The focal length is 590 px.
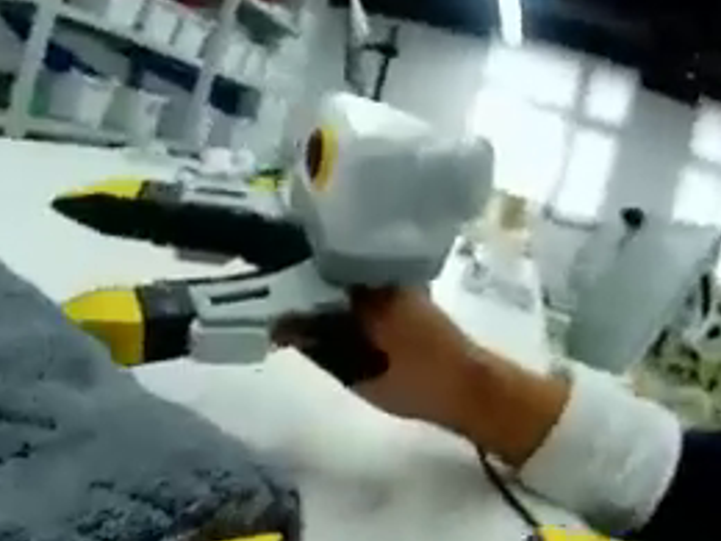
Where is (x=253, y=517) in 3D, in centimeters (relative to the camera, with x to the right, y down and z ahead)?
(-3.1, 6.8, 15.3)

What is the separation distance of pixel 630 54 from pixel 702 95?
90.5 centimetres

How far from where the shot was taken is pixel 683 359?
3.991 m

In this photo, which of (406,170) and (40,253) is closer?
(406,170)

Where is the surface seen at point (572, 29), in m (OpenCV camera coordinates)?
(2.033, -2.366, 5.133)

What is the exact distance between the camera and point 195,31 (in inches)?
134.87

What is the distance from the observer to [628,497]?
287mm

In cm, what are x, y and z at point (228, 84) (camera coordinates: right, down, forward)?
(-105.4, -146.6, 442.9)

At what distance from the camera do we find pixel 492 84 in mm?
5747

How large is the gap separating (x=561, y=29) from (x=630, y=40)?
0.733 meters

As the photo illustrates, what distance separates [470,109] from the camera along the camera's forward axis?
19.024 ft

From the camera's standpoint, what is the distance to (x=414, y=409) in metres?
0.307

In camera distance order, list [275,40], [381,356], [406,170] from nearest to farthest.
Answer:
[406,170] → [381,356] → [275,40]

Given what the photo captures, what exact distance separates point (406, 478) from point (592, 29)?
5.659m

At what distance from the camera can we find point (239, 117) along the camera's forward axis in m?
4.752

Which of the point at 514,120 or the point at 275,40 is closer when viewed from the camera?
the point at 275,40

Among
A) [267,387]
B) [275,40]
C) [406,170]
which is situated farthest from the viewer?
[275,40]

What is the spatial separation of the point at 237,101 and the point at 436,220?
4.781 metres

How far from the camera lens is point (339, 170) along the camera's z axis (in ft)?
0.790

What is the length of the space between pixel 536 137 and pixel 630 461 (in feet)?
18.892

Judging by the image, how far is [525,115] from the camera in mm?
5658

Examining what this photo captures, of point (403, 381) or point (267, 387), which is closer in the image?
point (403, 381)

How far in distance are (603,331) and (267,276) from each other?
104.8cm
